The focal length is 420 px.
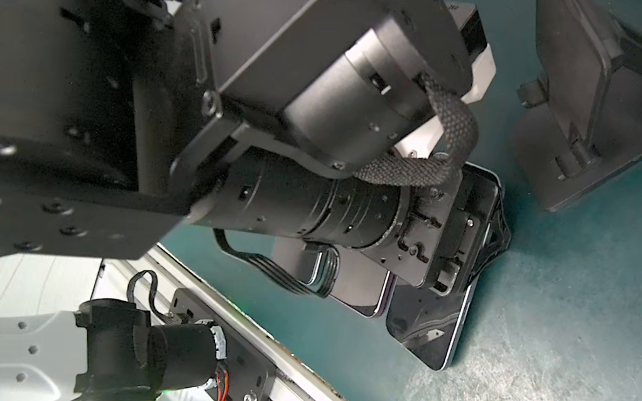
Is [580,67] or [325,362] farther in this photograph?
[325,362]

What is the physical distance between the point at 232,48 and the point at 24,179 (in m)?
0.058

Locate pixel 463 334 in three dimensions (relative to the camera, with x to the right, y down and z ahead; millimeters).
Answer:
(107, 95, 298)

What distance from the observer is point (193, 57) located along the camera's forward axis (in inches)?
5.80

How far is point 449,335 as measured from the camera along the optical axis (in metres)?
0.300

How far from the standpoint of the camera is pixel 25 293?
0.719 meters

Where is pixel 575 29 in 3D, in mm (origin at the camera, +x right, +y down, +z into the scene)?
(109, -70, 165)

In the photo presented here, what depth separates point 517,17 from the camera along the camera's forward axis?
0.313 metres

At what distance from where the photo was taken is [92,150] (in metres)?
0.132

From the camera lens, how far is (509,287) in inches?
10.94

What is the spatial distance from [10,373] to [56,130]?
0.299 meters

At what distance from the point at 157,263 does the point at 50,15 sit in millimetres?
539

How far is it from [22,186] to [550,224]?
0.869 ft

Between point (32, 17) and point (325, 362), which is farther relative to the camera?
point (325, 362)

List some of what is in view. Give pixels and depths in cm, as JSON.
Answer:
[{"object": "black stand", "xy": [573, 66], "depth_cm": 18.1}]

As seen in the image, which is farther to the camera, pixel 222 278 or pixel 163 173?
pixel 222 278

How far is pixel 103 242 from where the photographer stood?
0.154 metres

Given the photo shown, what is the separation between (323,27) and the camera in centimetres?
11.9
